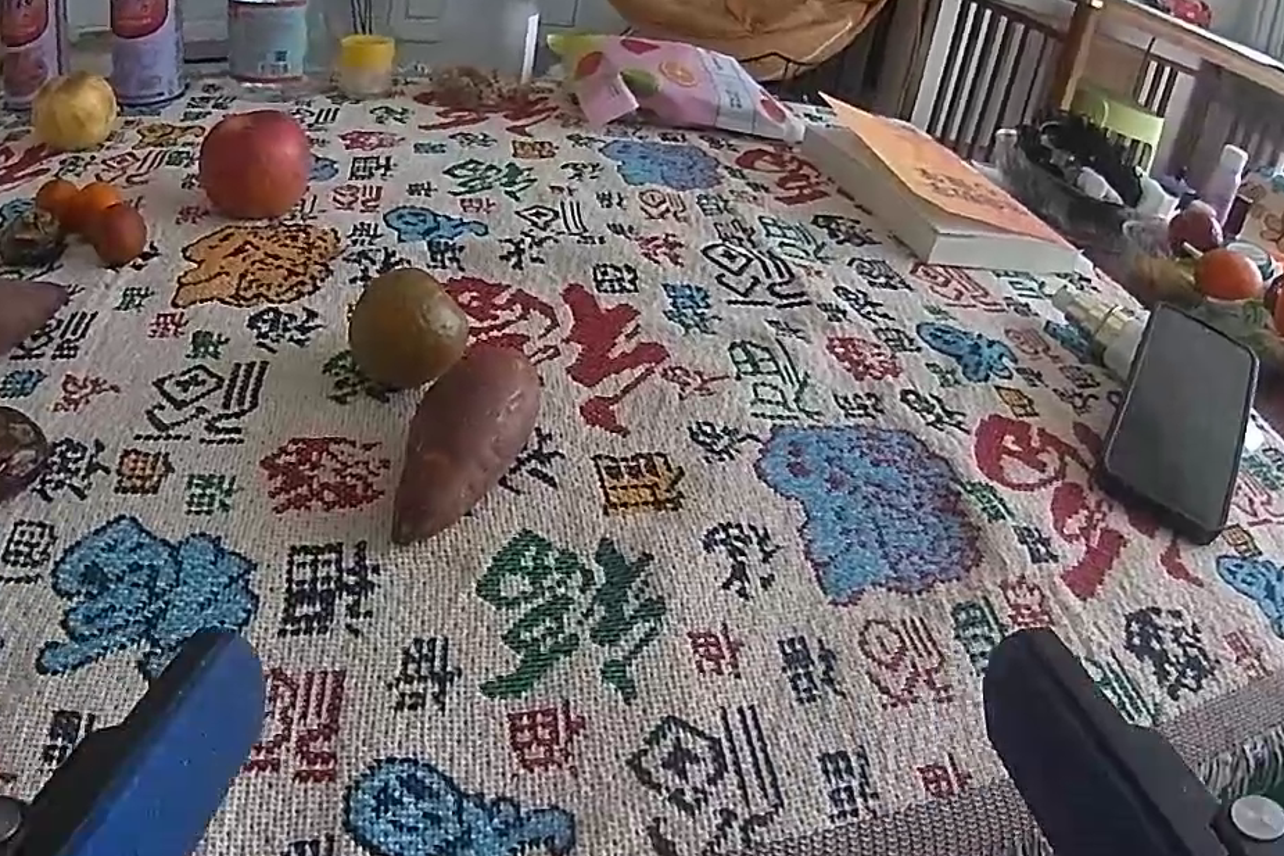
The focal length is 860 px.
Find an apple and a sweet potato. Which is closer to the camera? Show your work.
Apple: at (255, 163), depth ~ 41.8 cm
Sweet potato: at (479, 414), depth ~ 28.4 cm
Depths: 28.4 < 41.8
Closer to the camera: sweet potato
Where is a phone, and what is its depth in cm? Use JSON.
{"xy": [1172, 451], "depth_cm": 35.8}
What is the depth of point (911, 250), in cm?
54.1
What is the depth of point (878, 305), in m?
0.465
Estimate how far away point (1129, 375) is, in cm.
39.9
